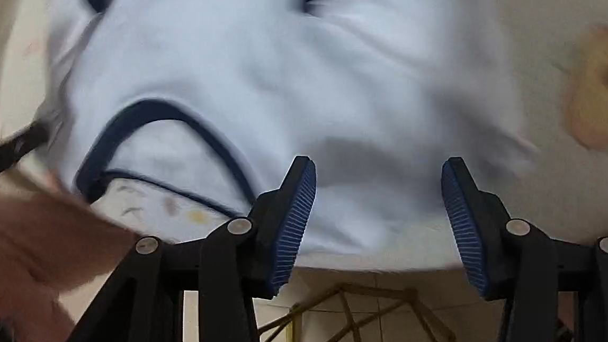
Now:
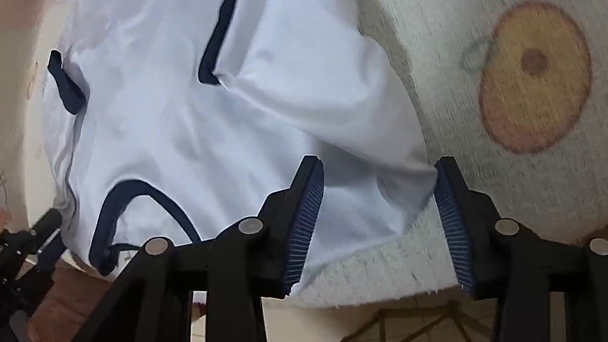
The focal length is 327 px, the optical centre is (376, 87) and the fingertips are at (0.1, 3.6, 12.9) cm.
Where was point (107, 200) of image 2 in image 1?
[117, 119]
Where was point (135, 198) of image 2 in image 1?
[155, 122]
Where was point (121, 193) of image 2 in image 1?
[138, 113]
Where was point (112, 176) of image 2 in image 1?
[132, 91]
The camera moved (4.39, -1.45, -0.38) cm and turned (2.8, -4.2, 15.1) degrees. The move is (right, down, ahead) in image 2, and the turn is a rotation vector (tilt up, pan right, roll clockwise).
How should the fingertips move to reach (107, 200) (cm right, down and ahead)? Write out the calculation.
Same point in image 1: (117, 119)
Lens distortion: too large to triangulate
Depth by eye ~ 15.7 cm
Right of the camera ~ -18.6 cm
Down from the camera ~ 7.8 cm
Offset = (right, down, depth) - fingertips = (-18.6, 7.8, 15.7) - (0.1, 3.6, 12.9) = (-18.7, 4.2, 2.8) cm
Between the fingers? no
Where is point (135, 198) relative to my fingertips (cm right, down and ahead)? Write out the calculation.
Same point in image 1: (155, 122)
Lens distortion: too large to triangulate
Depth by eye ~ 15.3 cm
Right of the camera ~ -15.0 cm
Down from the camera ~ 6.9 cm
Offset = (right, down, depth) - fingertips = (-15.0, 6.9, 15.3) - (0.1, 3.6, 12.9) = (-15.1, 3.3, 2.4) cm
Between the fingers? no
